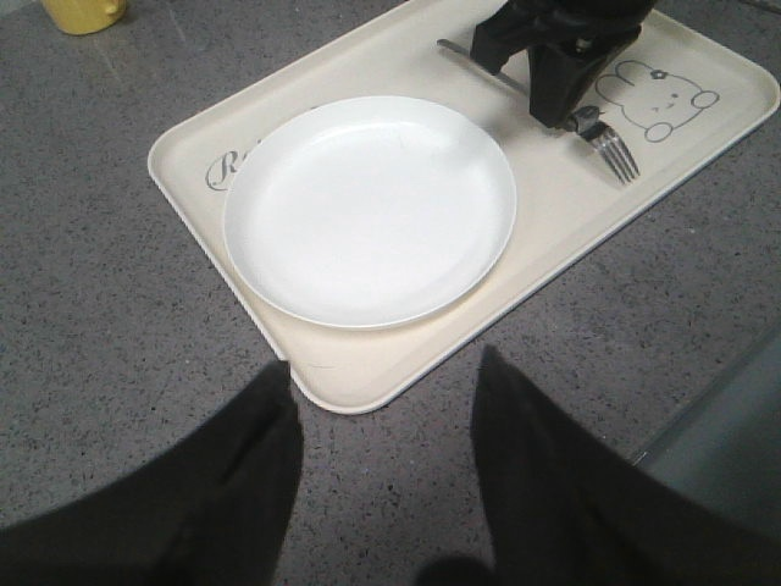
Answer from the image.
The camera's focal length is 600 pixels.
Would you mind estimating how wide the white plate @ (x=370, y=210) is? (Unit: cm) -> The white plate @ (x=370, y=210) has a width of 18.2 cm.
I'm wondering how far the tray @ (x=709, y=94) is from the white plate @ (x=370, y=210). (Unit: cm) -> The segment joining the white plate @ (x=370, y=210) and the tray @ (x=709, y=94) has a length of 24.9 cm.
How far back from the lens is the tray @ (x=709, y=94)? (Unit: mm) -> From the viewpoint of this photo, the tray @ (x=709, y=94) is 416 mm away.
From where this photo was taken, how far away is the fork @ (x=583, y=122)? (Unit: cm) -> The fork @ (x=583, y=122) sits 39.6 cm from the camera.
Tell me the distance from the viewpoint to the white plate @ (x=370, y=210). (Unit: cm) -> The white plate @ (x=370, y=210) is at a depth of 38.7 cm.
